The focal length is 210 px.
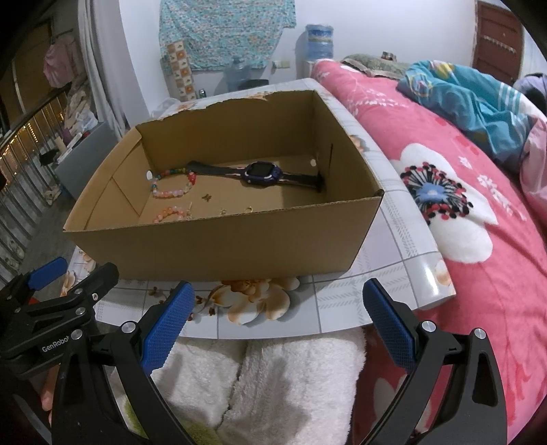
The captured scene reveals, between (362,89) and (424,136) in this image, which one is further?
(362,89)

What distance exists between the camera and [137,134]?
0.265 m

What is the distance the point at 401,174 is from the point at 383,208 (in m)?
0.099

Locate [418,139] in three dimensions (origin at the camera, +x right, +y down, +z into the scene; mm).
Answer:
(257, -159, 305)

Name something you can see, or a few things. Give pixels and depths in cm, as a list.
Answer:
- watch [263, 173]: 29.4 cm

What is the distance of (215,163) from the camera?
341 mm

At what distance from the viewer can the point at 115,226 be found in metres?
0.225

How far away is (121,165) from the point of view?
237 millimetres

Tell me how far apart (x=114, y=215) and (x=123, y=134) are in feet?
6.204

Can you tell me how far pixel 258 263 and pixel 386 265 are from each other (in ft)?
0.434

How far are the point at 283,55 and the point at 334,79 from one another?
156.7 centimetres

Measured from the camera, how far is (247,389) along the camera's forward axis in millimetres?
174

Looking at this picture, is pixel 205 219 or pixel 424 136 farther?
pixel 424 136

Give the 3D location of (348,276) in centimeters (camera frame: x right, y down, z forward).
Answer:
(7.1, 5.3, 20.8)

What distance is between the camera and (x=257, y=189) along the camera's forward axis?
0.293 meters

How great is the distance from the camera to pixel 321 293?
0.661 feet

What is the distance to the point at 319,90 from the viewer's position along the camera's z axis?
54.6 cm
